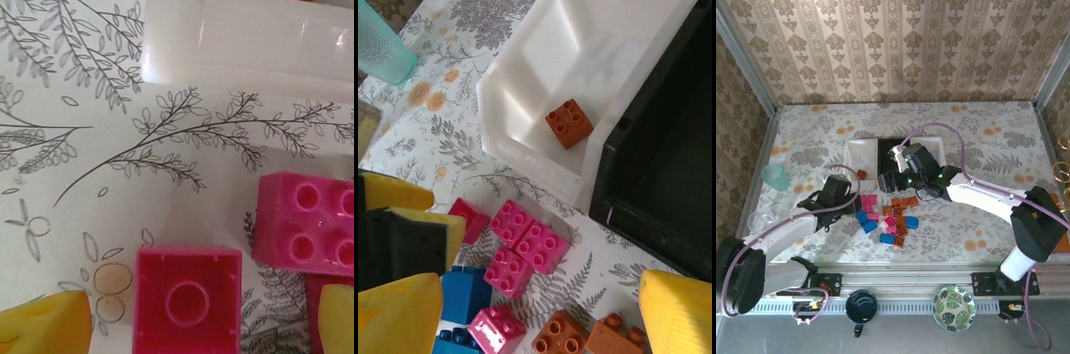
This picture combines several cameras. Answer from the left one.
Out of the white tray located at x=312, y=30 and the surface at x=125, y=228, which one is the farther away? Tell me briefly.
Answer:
Looks like the surface at x=125, y=228.
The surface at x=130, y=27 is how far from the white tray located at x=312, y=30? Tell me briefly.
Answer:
roughly 6.7 centimeters
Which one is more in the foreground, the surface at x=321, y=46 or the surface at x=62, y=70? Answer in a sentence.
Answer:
It's the surface at x=321, y=46.
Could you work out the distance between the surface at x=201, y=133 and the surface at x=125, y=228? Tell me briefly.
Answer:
Somewhere around 4.4 centimeters.
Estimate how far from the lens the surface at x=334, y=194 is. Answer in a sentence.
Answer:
I'd estimate 12.2 centimeters.
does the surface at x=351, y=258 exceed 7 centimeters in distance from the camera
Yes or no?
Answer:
yes
